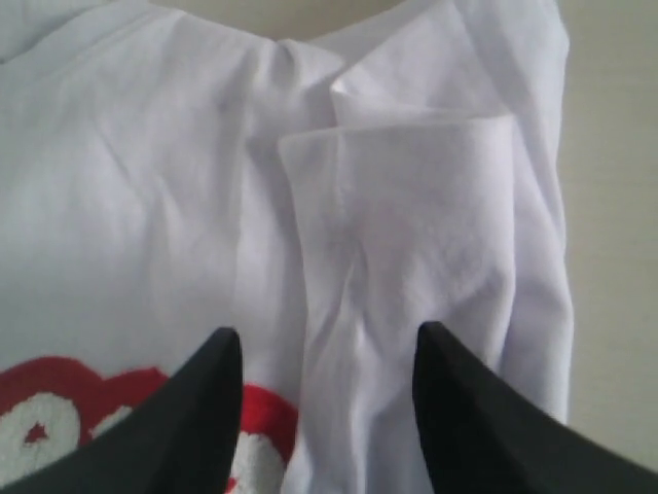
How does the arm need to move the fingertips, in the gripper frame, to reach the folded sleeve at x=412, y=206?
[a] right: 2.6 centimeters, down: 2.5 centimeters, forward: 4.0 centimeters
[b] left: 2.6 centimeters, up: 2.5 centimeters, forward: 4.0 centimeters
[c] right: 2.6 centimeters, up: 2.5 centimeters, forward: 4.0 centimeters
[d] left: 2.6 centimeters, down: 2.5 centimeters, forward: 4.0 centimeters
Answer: [c] right: 2.6 centimeters, up: 2.5 centimeters, forward: 4.0 centimeters
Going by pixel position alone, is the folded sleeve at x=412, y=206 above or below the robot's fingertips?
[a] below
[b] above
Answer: [b] above
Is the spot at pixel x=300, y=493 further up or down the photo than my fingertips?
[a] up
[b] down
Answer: [b] down
